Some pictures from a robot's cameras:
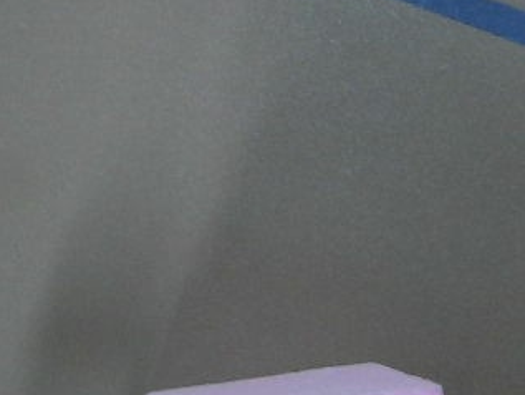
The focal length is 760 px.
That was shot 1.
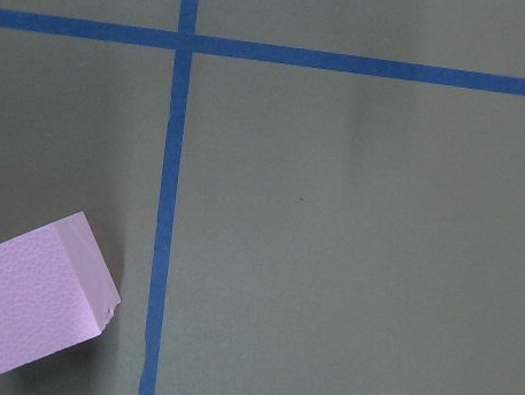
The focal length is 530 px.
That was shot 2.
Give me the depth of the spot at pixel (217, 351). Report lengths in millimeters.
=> 334 millimeters
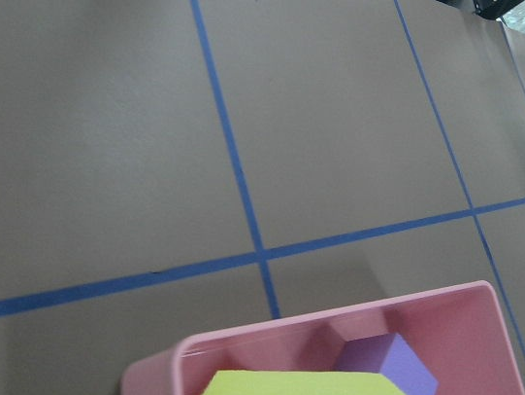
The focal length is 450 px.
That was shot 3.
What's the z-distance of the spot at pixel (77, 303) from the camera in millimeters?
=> 306 millimeters
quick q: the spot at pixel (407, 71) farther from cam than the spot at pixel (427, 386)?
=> yes
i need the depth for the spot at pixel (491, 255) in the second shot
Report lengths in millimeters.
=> 346 millimeters
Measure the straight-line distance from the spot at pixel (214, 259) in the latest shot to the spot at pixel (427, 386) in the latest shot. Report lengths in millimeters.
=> 210 millimeters
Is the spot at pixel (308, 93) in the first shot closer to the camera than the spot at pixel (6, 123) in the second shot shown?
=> yes
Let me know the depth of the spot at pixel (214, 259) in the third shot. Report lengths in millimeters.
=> 376 millimeters
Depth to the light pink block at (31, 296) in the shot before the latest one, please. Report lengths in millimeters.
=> 256 millimeters
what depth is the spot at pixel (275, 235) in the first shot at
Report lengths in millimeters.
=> 214 millimeters
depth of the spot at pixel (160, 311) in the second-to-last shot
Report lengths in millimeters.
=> 328 millimeters
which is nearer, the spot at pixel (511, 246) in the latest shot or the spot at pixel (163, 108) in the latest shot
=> the spot at pixel (163, 108) in the latest shot
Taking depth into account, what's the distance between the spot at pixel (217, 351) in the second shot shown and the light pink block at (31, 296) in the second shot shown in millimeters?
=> 126 millimeters
